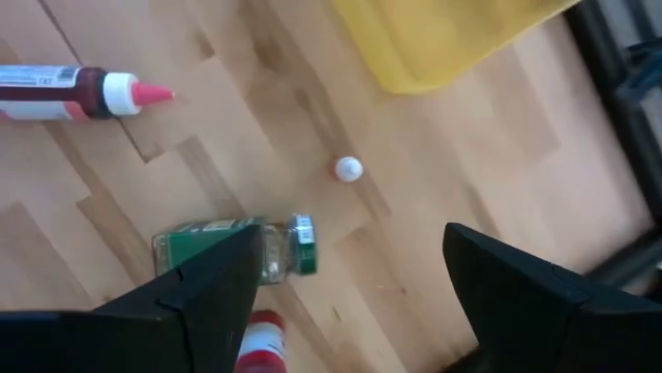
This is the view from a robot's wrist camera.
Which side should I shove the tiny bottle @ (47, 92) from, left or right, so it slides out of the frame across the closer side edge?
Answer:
right
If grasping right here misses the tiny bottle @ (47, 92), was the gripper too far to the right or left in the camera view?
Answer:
right
